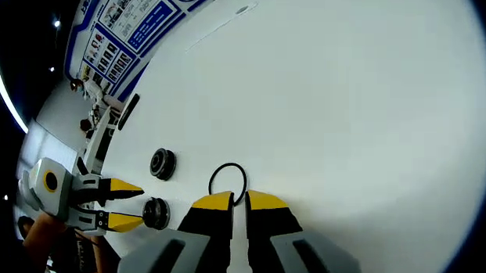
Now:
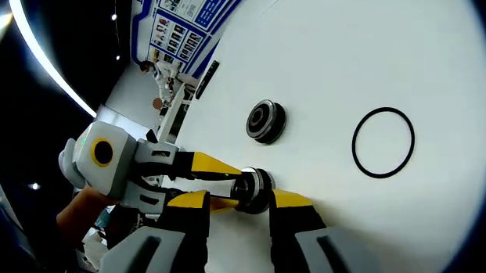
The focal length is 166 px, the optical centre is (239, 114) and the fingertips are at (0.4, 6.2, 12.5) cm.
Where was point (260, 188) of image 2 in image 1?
[158, 211]
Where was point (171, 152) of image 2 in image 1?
[96, 180]
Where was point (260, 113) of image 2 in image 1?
[157, 158]
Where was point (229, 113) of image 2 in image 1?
[142, 150]
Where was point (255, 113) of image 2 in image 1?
[154, 158]
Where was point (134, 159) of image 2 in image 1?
[71, 188]
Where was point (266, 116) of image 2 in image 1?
[161, 160]
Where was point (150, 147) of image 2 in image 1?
[81, 178]
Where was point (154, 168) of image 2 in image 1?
[86, 195]
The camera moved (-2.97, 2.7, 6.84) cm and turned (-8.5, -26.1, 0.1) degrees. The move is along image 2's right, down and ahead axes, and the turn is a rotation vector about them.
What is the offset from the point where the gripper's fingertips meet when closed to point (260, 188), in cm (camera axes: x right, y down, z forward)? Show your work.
In image 1: (158, 211)
Lens distortion: too large to triangulate
Estimated depth ~ 12.0 cm
Right of the camera ~ 1.6 cm
Down from the camera ~ 5.8 cm
From the fingertips = (right, down, depth) - fingertips = (1.6, 5.8, 12.0) - (0.4, 6.2, 12.5) = (1.2, -0.4, -0.5) cm
Between the fingers? yes
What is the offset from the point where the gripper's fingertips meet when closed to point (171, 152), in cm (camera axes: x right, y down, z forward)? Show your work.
In image 1: (96, 180)
Lens distortion: too large to triangulate
Estimated depth ~ 15.6 cm
Right of the camera ~ -6.9 cm
Down from the camera ~ 4.0 cm
From the fingertips = (right, down, depth) - fingertips = (-6.9, 4.0, 15.6) - (0.4, 6.2, 12.5) = (-7.3, -2.2, 3.1) cm
Between the fingers? no
